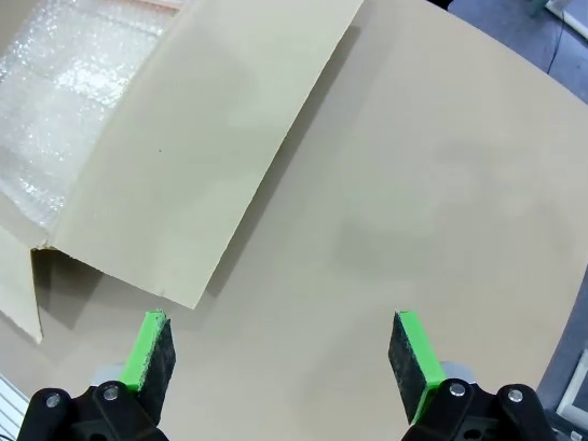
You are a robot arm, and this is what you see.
(1) In this picture, how far from the camera is the spot at <533, 341>?
1. 33.5 cm
2. 56.7 cm
3. 11.6 cm
4. 19.7 cm
Solution: 1
(2) In this picture, how far from the camera is the spot at <363, 226>?
1. 7.4 cm
2. 34.7 cm
3. 16.1 cm
Solution: 2
(3) In this picture, how far from the camera is the spot at <574, 80>?
1. 72.9 cm
2. 130.0 cm
Solution: 2
(4) In this picture, how far from the camera is the spot at <192, 425>?
1. 32.8 cm
2. 15.7 cm
3. 68.8 cm
Solution: 1
(5) In this picture, how far from the camera is the spot at <195, 234>?
1. 29.7 cm
2. 16.1 cm
Solution: 1
(6) In this picture, how far from the camera is the spot at <245, 375>?
1. 69.4 cm
2. 144.7 cm
3. 33.3 cm
4. 301.5 cm
Solution: 3
(7) Estimate the camera's range to the spot at <125, 176>.
1. 26.8 cm
2. 18.3 cm
3. 12.4 cm
Solution: 1
(8) The spot at <245, 375> from the spot at <363, 226>, distance?
1. 31.8 cm
2. 58.6 cm
3. 17.2 cm
4. 108.1 cm
Solution: 3
